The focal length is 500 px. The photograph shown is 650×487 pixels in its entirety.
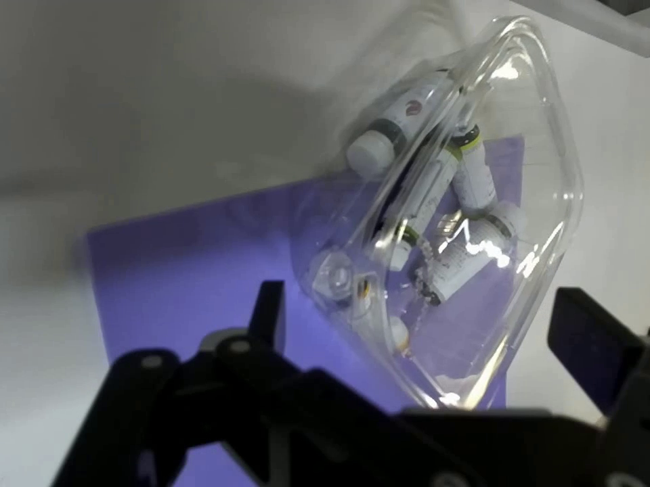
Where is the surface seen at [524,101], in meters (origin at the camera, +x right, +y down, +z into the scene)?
(0.155, -0.111, 0.387)

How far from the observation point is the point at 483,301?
386mm

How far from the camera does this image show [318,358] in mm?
285

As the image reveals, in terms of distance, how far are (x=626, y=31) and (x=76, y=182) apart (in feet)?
1.852

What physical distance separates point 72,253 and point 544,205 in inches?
15.17

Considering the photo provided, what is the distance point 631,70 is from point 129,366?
2.050 ft

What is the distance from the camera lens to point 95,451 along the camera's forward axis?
0.083 m

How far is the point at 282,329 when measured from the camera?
145mm

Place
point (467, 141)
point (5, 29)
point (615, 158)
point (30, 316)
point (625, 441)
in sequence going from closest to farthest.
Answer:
point (625, 441) → point (5, 29) → point (30, 316) → point (467, 141) → point (615, 158)

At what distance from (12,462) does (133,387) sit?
12.6 centimetres

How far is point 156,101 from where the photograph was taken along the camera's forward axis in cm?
19.5

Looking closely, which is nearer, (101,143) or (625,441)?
(625,441)

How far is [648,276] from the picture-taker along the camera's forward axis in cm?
76.9

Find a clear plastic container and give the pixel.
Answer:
(569,182)

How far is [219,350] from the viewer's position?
0.373 feet

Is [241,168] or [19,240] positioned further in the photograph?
[241,168]

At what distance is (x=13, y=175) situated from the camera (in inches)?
6.55

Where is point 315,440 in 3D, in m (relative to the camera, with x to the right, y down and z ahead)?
(-0.002, 0.033, 0.084)
